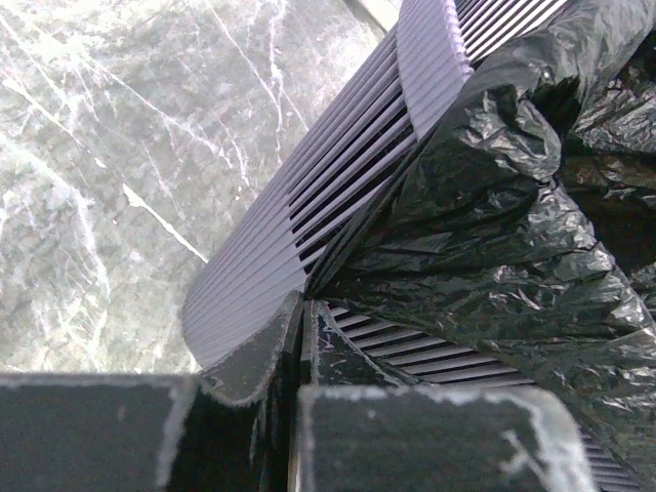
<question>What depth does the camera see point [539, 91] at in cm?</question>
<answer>12.3 centimetres</answer>
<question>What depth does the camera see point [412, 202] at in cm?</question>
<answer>13.3 centimetres</answer>
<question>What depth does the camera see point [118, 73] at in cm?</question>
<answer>38.7 centimetres</answer>
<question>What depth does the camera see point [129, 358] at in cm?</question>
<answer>31.4 centimetres</answer>
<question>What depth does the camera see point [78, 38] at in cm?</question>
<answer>37.7 centimetres</answer>
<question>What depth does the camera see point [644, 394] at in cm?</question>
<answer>13.2 centimetres</answer>
